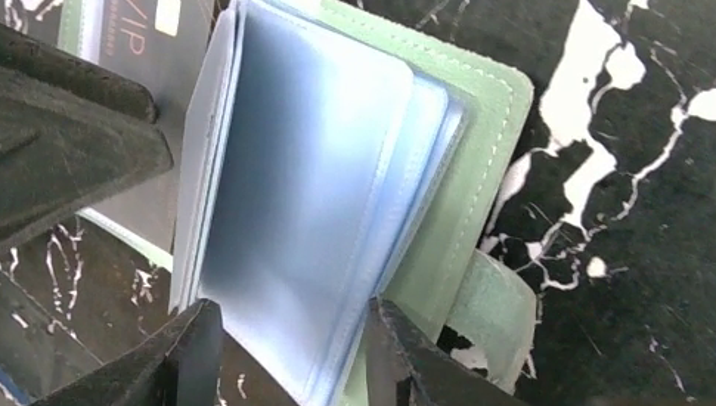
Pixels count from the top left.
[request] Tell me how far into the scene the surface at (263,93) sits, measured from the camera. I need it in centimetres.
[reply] 16.6 centimetres
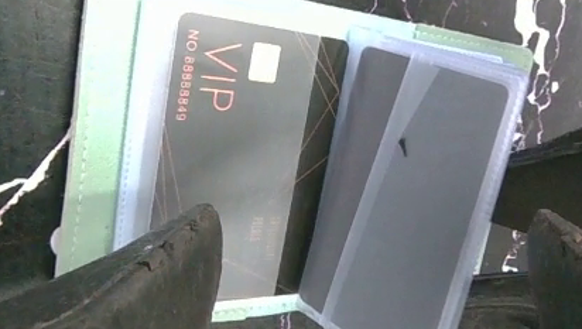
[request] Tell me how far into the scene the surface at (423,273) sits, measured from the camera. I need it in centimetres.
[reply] 16.7 centimetres
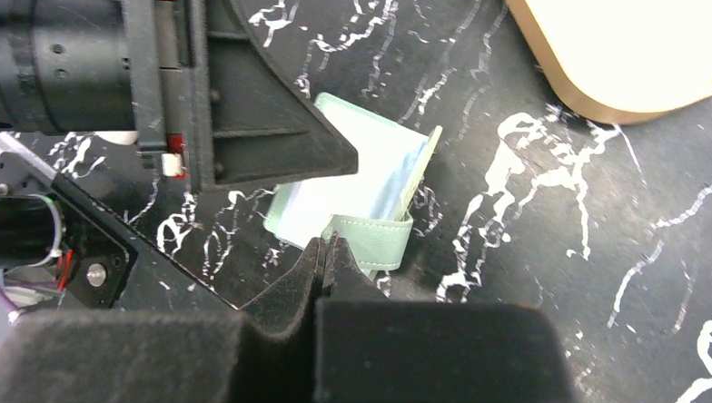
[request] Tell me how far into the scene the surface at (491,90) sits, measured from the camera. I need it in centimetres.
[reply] 24.1 centimetres
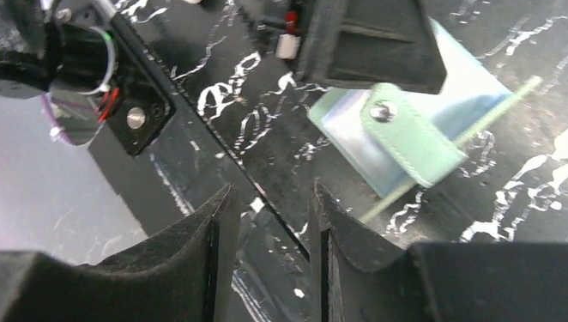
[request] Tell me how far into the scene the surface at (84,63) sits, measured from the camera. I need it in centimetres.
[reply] 32.3 centimetres
